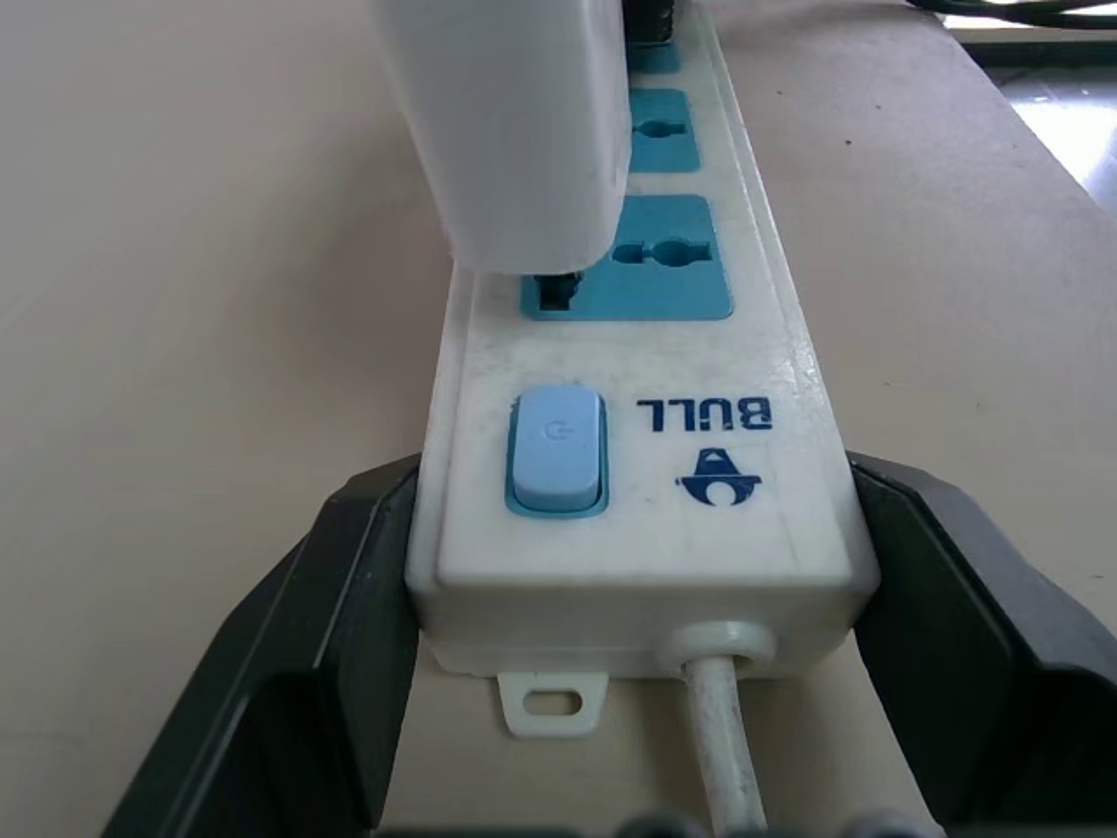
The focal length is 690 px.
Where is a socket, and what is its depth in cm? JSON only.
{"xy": [655, 264], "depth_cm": 11.4}
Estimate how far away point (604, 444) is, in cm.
9.0
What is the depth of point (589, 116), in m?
0.078
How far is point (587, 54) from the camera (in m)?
0.071
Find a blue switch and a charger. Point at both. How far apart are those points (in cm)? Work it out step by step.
Blue switch: pixel (554, 451), depth ≈ 8.6 cm
Charger: pixel (517, 121), depth ≈ 7.4 cm
Gap in the image plane ≈ 3.7 cm
Depth gap = 8.6 - 7.4 = 1.2 cm
Straight-line distance = sqrt(gap in the image plane^2 + depth gap^2) = sqrt(3.7^2 + 1.2^2) = 3.9 cm
